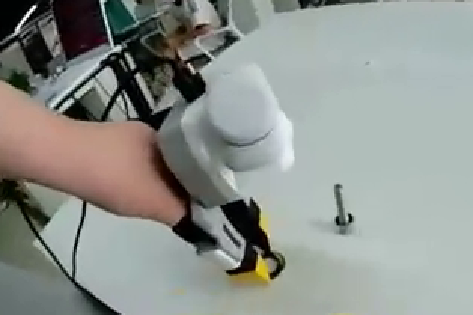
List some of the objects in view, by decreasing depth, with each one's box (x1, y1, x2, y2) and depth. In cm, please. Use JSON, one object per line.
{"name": "computer monitor", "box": [20, 24, 53, 74], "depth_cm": 384.6}
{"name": "green potted plant", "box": [6, 69, 32, 95], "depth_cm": 230.0}
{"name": "white desk", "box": [33, 47, 114, 112], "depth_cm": 63.1}
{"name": "metal bolt", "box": [334, 184, 354, 234], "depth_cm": 31.4}

